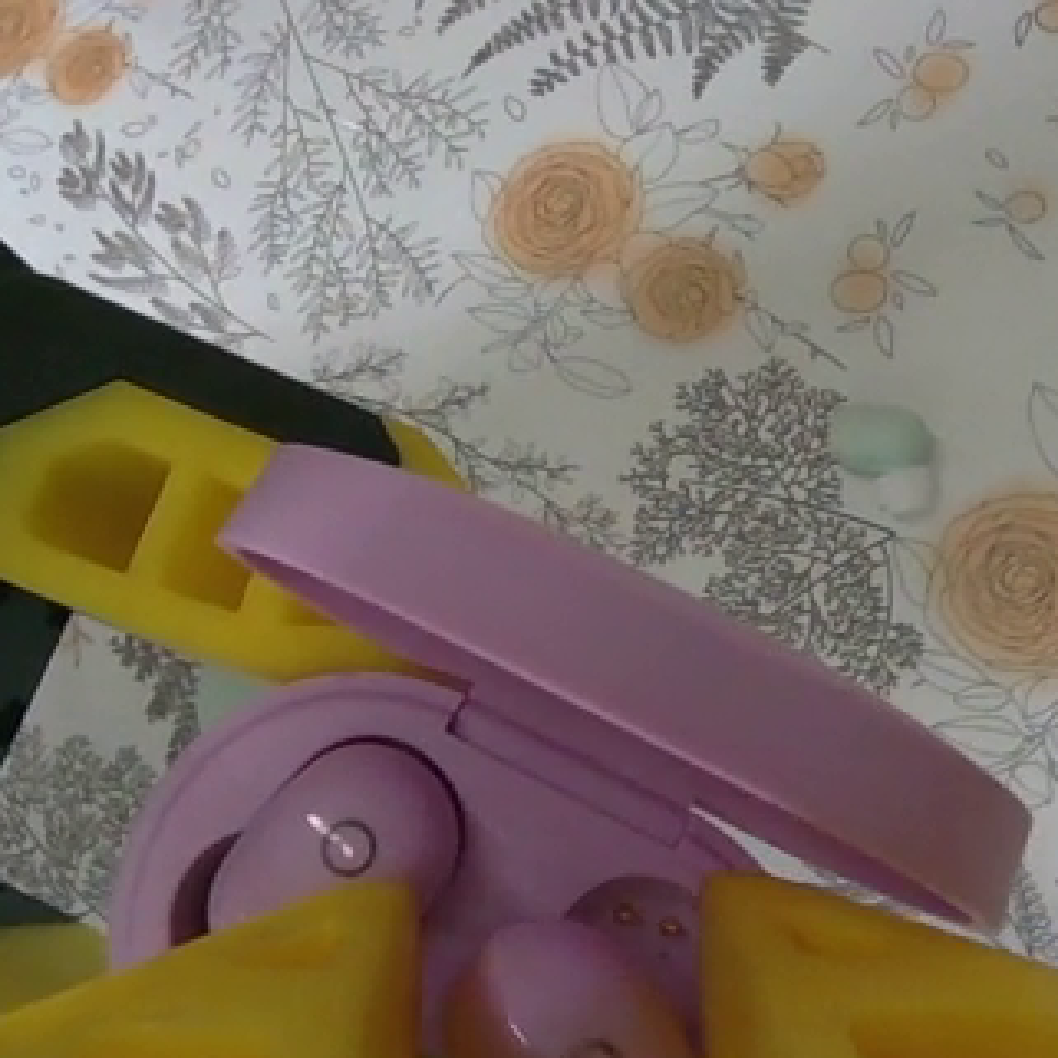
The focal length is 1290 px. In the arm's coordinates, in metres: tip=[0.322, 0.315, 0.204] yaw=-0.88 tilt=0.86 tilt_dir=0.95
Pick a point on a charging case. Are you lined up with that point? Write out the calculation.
Charging case: pixel (634, 716)
Where the gripper would land, going straight down: (559, 937)
Offset right in the image ≈ 0.012 m
Offset up in the image ≈ 0.011 m
Image right, in the arm's axes = (cos(yaw), sin(yaw)) = (cos(-0.88), sin(-0.88)) = (0.637, -0.771)
Image up, in the arm's axes = (-sin(yaw), cos(yaw)) = (0.771, 0.637)
Move = offset right · image right + offset up · image up = 0.012 · (0.637, -0.771) + 0.011 · (0.771, 0.637) = (0.016, -0.002) m
Target = tip + move = (0.322, 0.315) + (0.016, -0.002) = (0.338, 0.313) m
Distance to move = √(0.016² + (-0.002)²) = 0.016 m
Lined up (within 0.02 m)? 0.016 < 0.02, so yes
